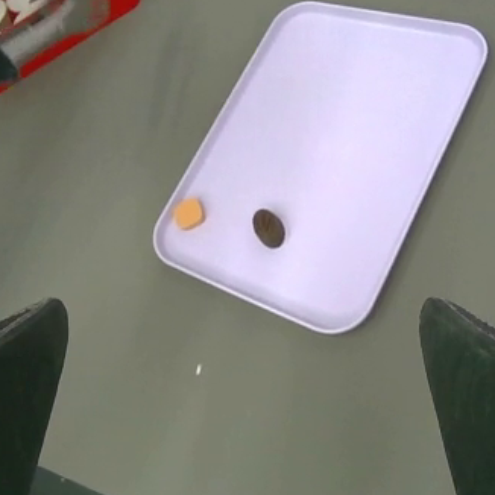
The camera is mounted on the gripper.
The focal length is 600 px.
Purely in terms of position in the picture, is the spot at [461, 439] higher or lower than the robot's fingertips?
In the picture, the spot at [461, 439] appears lower than the robot's fingertips.
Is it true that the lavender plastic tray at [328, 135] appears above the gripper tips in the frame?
Yes.
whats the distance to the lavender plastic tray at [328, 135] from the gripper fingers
That's about 41.9 centimetres.
